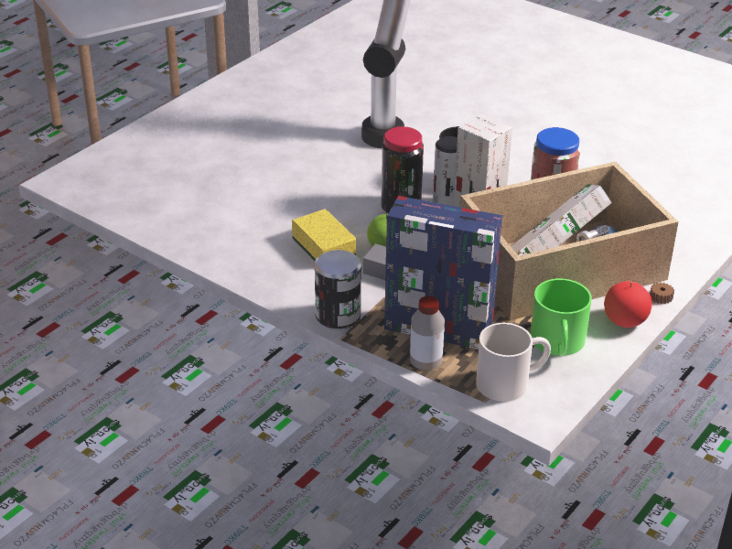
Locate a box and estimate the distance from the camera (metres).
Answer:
(481, 156), 2.186 metres

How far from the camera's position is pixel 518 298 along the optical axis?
2.07 m

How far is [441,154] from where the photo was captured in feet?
7.44

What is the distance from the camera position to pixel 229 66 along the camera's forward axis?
3.90m

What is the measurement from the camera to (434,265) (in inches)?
77.38

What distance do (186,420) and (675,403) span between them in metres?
1.09

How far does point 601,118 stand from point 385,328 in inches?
32.11

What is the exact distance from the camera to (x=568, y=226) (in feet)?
7.11

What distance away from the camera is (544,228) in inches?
85.20

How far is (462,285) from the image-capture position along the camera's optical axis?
197.0 centimetres

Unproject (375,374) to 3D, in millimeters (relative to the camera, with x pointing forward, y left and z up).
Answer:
(2017, -15, -157)

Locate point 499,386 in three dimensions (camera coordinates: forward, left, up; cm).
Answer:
(192.2, -19.9, -16.7)

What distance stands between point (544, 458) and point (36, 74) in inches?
107.04

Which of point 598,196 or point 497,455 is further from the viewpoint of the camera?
point 497,455

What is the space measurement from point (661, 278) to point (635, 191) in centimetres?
15.5

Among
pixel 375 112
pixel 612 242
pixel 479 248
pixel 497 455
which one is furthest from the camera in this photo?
pixel 497 455

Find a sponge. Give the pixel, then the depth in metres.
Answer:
(321, 234), 2.215 metres

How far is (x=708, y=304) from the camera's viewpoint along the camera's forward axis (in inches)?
124.75

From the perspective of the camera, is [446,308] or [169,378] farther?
[169,378]
